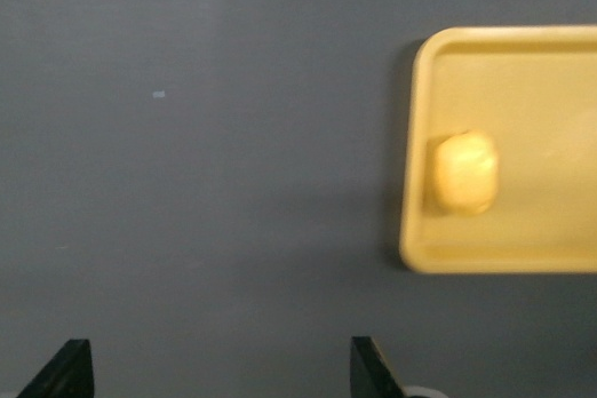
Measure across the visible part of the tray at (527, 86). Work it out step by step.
True size ≈ 26.7 cm
Edges: (506, 28), (506, 271)
Apparent size = 271 - 28 = 243 px
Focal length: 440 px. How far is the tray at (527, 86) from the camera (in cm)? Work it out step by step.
Depth = focal length · true size / apparent size = 440 · 26.7 / 243 = 48.3 cm
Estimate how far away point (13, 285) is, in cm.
54.5
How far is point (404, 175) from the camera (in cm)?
50.6
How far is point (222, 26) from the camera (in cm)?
46.9
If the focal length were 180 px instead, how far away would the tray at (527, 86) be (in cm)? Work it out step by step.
Depth = focal length · true size / apparent size = 180 · 26.7 / 243 = 19.8 cm
